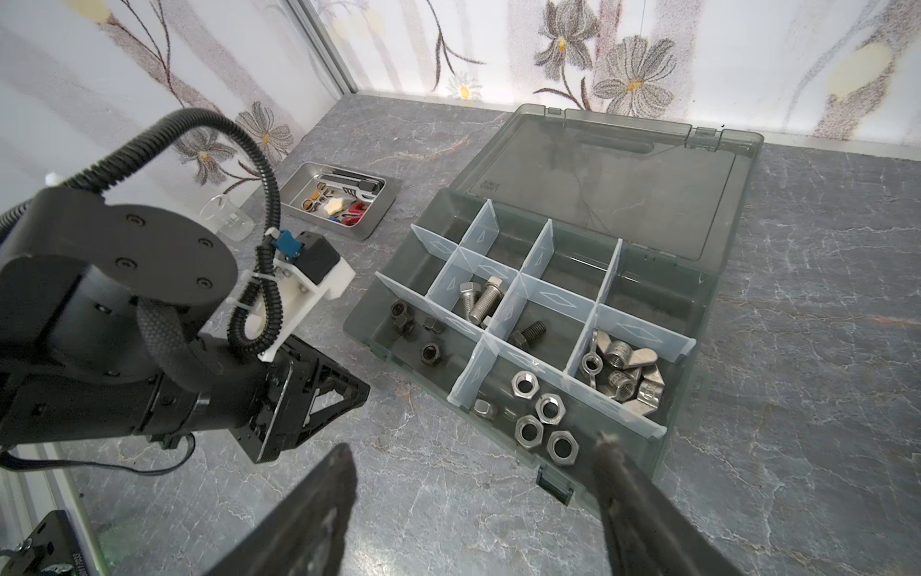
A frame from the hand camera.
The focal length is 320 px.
Horizontally in the image, the dark grey organizer box located at (580, 162) is, relative to the black nut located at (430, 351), to the right.
In image terms, the vertical direction the dark grey organizer box located at (580, 162) must move to reach the black nut is down.
